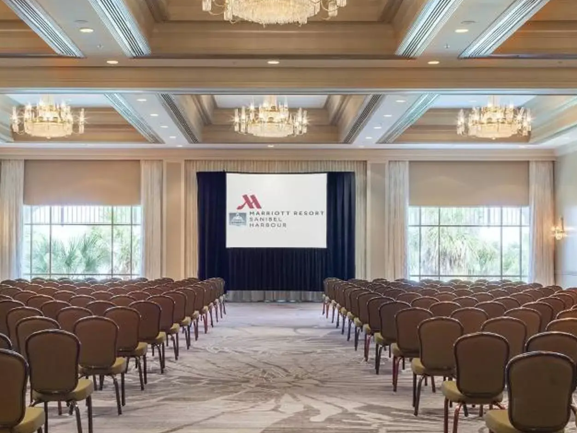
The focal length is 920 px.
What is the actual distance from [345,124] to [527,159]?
19.0 feet

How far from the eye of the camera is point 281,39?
1215 cm

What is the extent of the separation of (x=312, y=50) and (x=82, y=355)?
593cm

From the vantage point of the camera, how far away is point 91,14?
33.6ft

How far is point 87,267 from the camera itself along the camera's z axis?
24.2 metres

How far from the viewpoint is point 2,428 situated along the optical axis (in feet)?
17.2

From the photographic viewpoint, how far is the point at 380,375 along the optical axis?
1084cm

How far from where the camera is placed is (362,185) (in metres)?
24.2

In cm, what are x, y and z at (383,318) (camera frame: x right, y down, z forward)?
(110, 119, 1062)

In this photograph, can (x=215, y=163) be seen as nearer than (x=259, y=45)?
No

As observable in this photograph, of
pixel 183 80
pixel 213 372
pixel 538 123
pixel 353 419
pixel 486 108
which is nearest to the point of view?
pixel 353 419

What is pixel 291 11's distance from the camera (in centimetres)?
847

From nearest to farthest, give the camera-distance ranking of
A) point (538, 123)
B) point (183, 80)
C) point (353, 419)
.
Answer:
point (353, 419), point (183, 80), point (538, 123)

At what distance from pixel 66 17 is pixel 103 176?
1387cm

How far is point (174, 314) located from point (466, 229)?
524 inches

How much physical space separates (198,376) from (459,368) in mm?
4864

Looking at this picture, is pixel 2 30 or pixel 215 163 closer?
pixel 2 30

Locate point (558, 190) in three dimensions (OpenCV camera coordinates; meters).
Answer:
(6.86, -0.65, 23.54)

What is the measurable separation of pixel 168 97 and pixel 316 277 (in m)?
11.5

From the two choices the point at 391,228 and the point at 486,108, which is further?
the point at 391,228

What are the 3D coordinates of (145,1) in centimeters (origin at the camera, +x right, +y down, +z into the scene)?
(-172, -258, 1121)

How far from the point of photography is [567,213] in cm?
2285

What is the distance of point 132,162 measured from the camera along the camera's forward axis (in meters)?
24.1
